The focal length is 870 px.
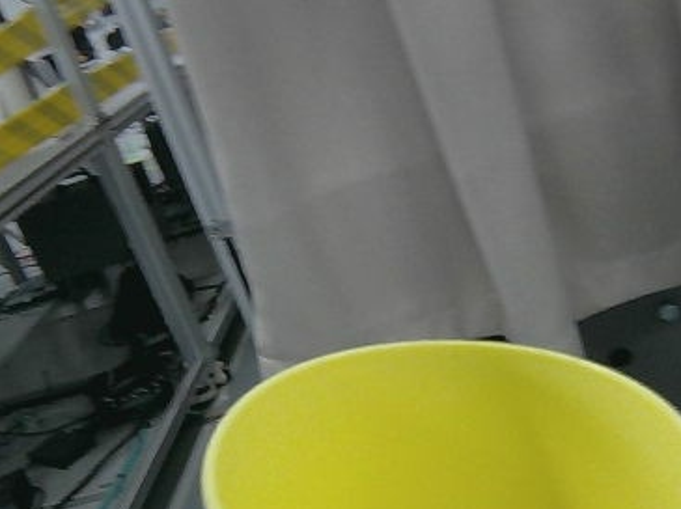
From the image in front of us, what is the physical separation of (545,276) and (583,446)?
751 millimetres

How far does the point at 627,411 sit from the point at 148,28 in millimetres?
866

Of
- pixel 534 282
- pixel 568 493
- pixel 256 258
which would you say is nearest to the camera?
pixel 568 493

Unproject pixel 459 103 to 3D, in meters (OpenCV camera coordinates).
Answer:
(0.113, -0.143, 0.819)

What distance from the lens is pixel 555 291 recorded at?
889 millimetres

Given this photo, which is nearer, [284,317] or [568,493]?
[568,493]

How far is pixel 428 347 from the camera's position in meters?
0.162

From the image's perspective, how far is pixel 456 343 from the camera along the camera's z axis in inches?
6.33

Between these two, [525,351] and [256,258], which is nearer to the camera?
[525,351]

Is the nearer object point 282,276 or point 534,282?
point 534,282

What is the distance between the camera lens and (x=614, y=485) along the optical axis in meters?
0.141

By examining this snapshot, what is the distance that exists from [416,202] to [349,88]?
14.6 cm

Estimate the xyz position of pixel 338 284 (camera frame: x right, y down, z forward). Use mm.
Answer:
(-2, 35, 1000)

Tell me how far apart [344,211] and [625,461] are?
83.9cm

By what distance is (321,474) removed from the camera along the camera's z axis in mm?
153

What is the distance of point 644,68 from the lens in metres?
0.881

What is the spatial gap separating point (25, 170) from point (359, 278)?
1106 mm

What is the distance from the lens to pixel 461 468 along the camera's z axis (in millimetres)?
162

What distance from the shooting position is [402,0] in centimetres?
79.4

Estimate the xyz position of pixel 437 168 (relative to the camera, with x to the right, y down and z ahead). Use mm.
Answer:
(107, -94, 949)

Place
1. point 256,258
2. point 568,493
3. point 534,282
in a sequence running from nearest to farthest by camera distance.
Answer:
1. point 568,493
2. point 534,282
3. point 256,258

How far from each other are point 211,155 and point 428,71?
0.886ft

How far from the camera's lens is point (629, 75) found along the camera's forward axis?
88.8 centimetres
